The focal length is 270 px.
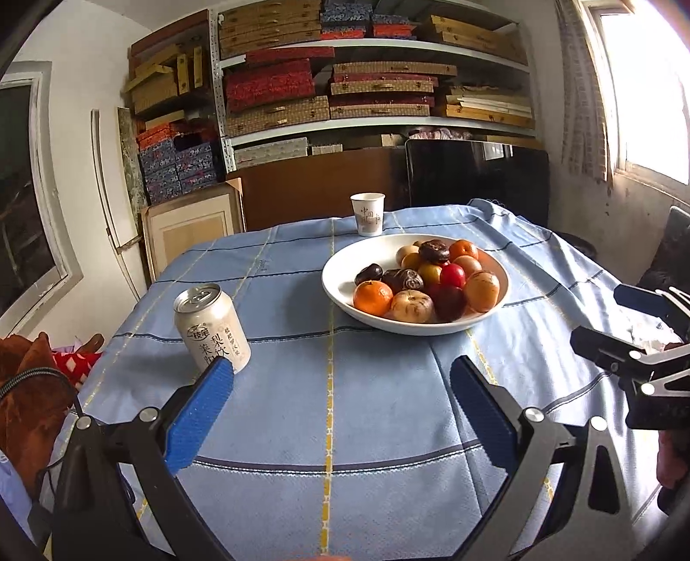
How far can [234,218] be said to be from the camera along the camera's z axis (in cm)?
126.4

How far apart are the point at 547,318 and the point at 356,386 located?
0.867ft

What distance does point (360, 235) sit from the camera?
0.581 m

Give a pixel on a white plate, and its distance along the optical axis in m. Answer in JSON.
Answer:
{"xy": [341, 268], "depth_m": 0.396}

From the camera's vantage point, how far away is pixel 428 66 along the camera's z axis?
3.602 ft

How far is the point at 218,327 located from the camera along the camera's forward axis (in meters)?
0.227

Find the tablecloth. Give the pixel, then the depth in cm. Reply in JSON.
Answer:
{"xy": [333, 411], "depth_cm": 21.3}

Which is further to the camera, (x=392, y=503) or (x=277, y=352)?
(x=277, y=352)

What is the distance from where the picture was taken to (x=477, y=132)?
1292 mm

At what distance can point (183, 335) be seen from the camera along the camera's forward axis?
0.220 m

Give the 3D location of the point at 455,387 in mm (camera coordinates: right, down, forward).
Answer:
(48, 46, 103)

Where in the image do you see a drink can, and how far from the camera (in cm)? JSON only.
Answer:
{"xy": [211, 328], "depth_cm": 22.1}

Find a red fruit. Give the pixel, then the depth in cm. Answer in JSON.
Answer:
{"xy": [453, 274], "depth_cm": 29.4}

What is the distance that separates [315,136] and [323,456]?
1.458 meters

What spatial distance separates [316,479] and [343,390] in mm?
92

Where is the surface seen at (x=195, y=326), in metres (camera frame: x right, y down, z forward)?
(-0.136, 0.042, 0.214)

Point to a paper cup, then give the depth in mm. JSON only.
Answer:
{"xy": [367, 214], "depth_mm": 544}

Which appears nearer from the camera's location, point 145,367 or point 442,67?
point 145,367

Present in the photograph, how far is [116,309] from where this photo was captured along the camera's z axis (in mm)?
1024

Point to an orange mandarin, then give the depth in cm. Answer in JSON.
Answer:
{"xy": [373, 296], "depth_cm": 29.2}

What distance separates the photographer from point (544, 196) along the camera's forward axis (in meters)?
1.263

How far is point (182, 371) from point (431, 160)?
1331mm

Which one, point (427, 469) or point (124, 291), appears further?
point (124, 291)
